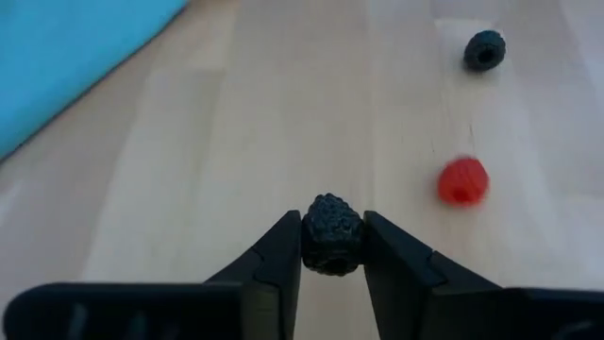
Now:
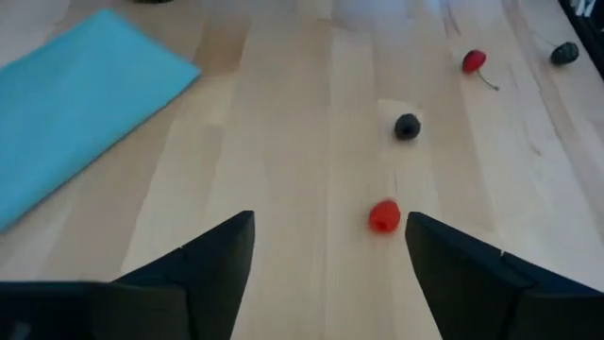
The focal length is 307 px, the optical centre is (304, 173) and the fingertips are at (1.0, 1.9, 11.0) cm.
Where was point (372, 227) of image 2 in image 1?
[443, 196]
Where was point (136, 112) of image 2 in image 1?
[101, 58]
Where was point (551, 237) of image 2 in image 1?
out of view
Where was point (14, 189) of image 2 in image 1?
out of view
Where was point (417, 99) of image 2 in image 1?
[494, 14]
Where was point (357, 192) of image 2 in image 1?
[416, 150]
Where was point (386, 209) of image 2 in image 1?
[466, 171]
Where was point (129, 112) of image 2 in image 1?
[92, 58]
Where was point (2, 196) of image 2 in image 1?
out of view
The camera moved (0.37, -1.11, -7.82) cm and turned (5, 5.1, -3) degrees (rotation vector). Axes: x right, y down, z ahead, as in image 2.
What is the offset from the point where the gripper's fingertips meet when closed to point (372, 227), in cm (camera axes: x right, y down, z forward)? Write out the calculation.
Match in image 1: (443, 196)
Lens distortion: small
Corrected for the turn = (443, 196) rotated by (-5, -5.1, 3) degrees = (411, 228)
Shift in x = 411 - 372 = 39 px
Pixels from centre = 411 - 304 = 107 px
Depth = (focal length · move right - pixels from centre · move ahead) / shift = (307 · 0.37 - 107 · (-7.82)) / 39 = (113.59 - (-836.74)) / 39 = 950.33 / 39 = 24.4 cm
Right of the camera = (x - centre x) · depth / focal length = (372 - 304) · 24.4 / 307 = 5.4 cm
Down from the camera = (y - centre y) · depth / focal length = (227 - 173) · 24.4 / 307 = 4.3 cm
Offset = (right, down, depth) - fingertips = (5.4, 4.3, 24.4) - (1.0, 1.9, 11.0) = (4.4, 2.4, 13.4) cm
If I closed now, would that point be between the fingertips? no
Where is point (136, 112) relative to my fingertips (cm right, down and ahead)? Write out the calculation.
Match in image 1: (101, 58)
Lens distortion: small
Corrected for the turn = (101, 58) rotated by (-5, -5.1, 3) degrees = (72, 70)
Shift in x = 72 - 136 = -64 px
Pixels from centre = 72 - 304 = -232 px
Depth = (focal length · move right - pixels from centre · move ahead) / shift = (307 · 0.37 - (-232) · (-7.82)) / (-64) = (113.59 - 1814.24) / (-64) = -1700.65 / (-64) = 26.6 cm
Right of the camera ≈ -14.8 cm
Down from the camera ≈ -5.3 cm
Offset = (right, down, depth) - fingertips = (-14.8, -5.3, 26.6) - (1.0, 1.9, 11.0) = (-15.8, -7.2, 15.6) cm
If I closed now, would that point be between the fingertips? no
